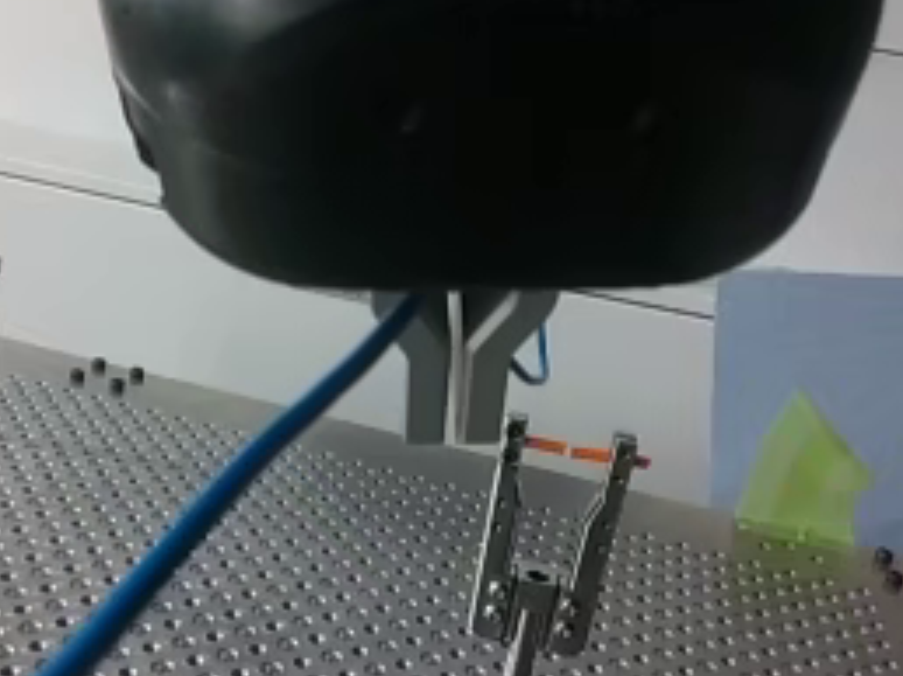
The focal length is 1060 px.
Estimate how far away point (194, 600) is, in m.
0.484
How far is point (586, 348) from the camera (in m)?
1.134
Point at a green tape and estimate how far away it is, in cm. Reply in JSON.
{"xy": [813, 478], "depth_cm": 68.3}
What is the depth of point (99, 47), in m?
1.443
